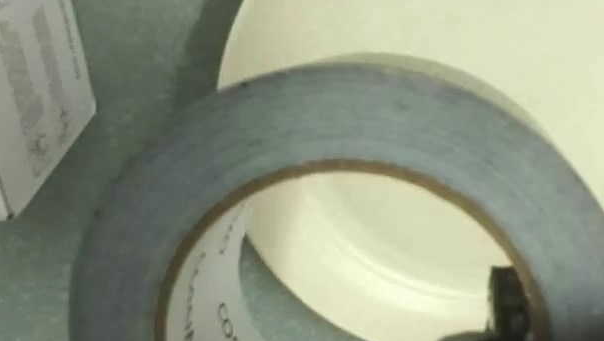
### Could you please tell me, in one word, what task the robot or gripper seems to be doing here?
Grasping

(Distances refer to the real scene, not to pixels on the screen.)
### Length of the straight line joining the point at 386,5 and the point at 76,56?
roughly 13.5 cm

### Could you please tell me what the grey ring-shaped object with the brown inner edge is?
It is a roll of tape.

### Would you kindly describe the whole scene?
A roll of grey tape with a brown inner rim is seen up close, in front of a round, cream-coloured dish. Part of a white box with printing on it is visible at the left, and a small dark object shows near the lower right. Everything is set against a grey-green surface.

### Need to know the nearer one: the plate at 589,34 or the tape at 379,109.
the tape

